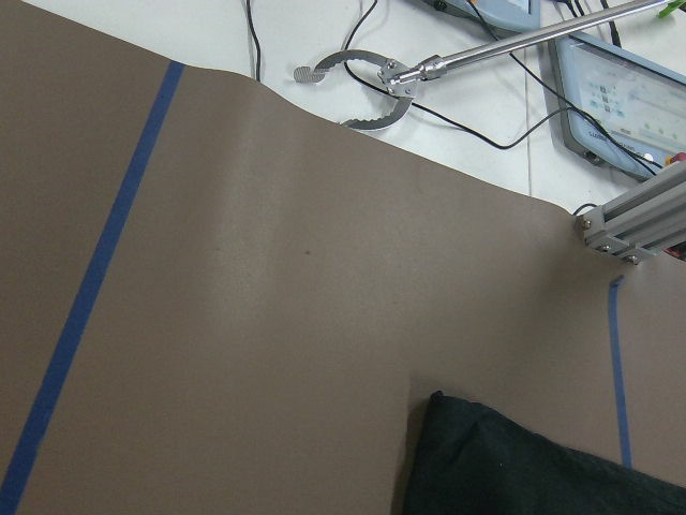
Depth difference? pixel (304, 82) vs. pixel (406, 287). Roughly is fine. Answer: 0.17 metres
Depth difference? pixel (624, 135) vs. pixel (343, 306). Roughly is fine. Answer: 0.34 metres
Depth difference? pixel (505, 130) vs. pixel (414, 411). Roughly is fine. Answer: 0.30 metres
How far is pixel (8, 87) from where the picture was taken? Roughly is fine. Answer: 0.30 metres
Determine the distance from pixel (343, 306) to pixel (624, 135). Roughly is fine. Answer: 0.55 metres
